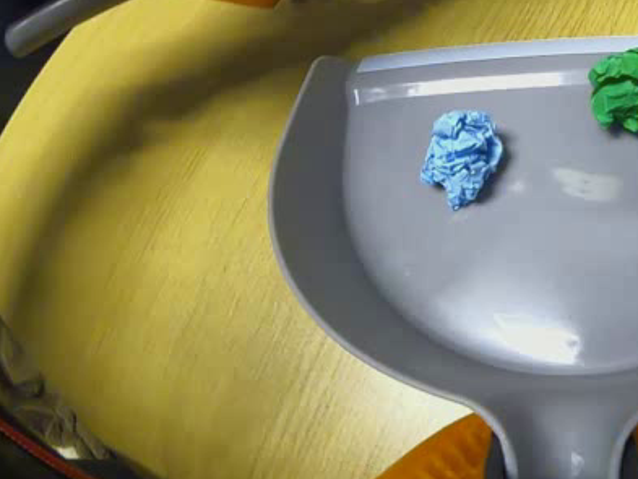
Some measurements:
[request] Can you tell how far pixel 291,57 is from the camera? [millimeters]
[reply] 270
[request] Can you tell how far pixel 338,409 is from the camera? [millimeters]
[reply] 196
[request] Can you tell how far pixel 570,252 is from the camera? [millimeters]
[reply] 152
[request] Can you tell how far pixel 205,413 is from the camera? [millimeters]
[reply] 234
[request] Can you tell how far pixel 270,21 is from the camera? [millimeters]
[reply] 295
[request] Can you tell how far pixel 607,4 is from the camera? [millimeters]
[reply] 180
